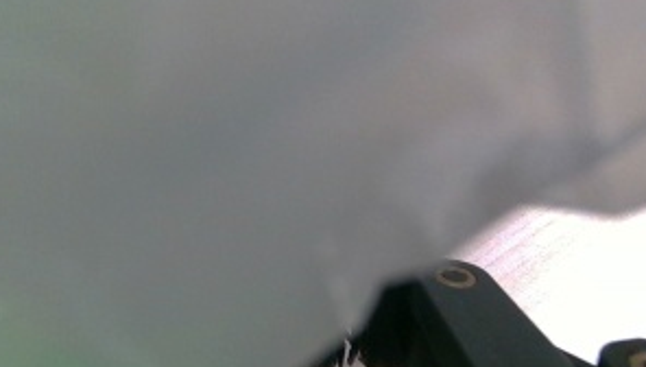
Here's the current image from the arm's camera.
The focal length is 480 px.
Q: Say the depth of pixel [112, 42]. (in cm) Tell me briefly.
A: Roughly 14.2 centimeters.
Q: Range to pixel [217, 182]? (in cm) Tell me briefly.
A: I'd estimate 12.6 centimeters.
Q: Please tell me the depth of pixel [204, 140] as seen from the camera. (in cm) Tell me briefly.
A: It's 12.9 centimeters away.
